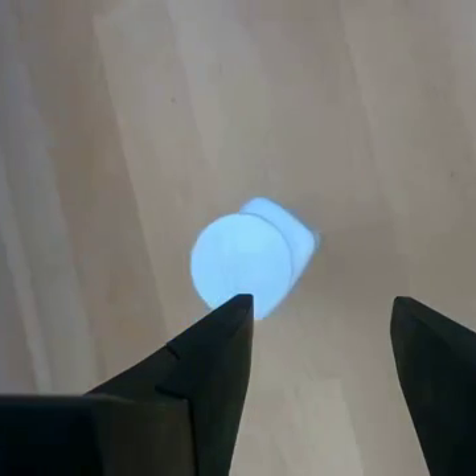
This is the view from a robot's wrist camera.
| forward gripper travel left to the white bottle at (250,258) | 5.0 centimeters |
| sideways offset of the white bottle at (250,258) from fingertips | left 2.3 centimeters |
